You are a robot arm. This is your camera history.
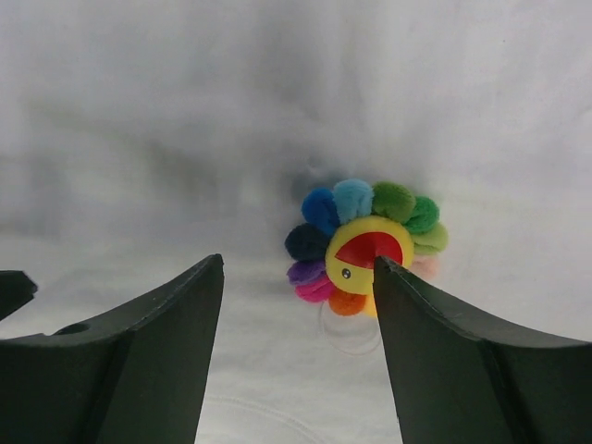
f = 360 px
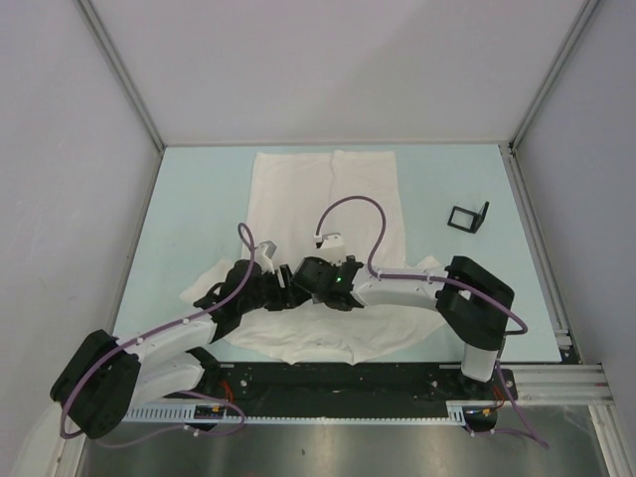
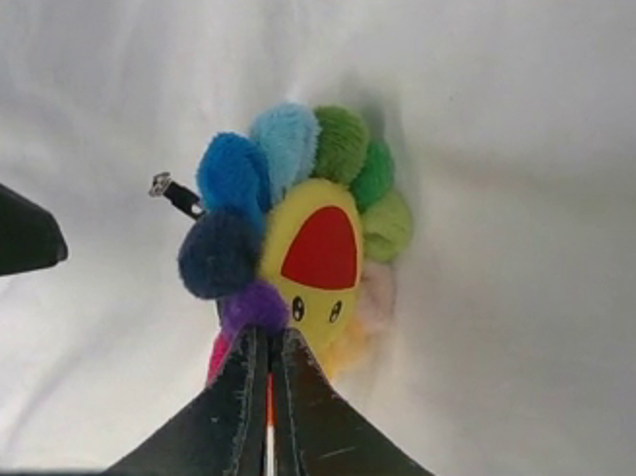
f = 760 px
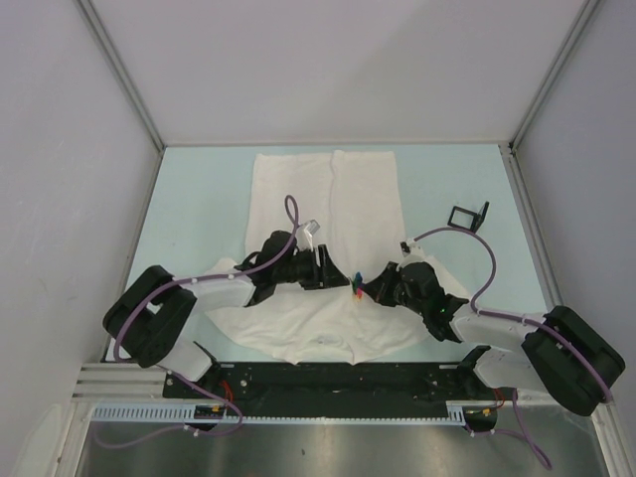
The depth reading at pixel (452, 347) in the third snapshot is 0.17m.
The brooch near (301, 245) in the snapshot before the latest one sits 0.15m from the camera.
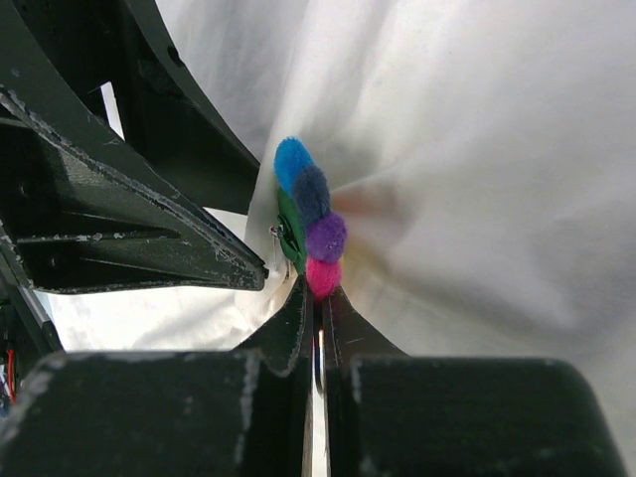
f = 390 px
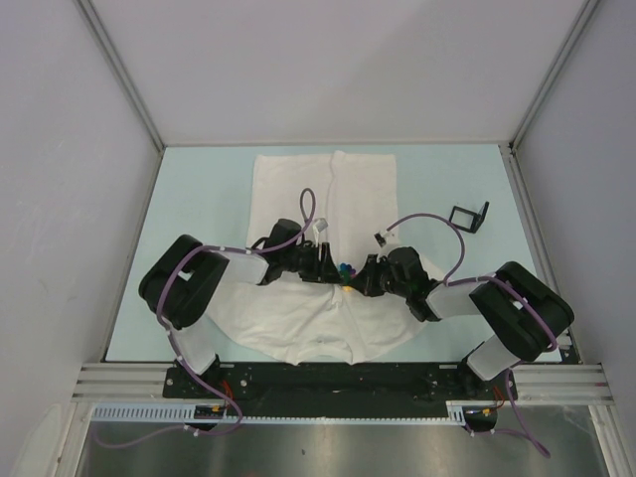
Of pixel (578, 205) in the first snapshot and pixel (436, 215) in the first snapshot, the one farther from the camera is pixel (578, 205) in the first snapshot.
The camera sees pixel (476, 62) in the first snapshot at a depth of 0.16m.
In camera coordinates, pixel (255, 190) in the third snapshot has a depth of 0.14m.
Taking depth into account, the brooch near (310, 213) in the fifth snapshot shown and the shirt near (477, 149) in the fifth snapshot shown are 0.06m apart.
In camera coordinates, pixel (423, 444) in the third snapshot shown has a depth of 0.18m.
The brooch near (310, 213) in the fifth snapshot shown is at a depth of 0.12m.
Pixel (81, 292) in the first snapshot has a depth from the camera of 0.17m.
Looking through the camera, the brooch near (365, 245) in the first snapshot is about 0.15m away.
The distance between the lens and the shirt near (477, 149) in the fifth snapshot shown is 0.13m.
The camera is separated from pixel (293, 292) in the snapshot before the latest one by 0.12m.
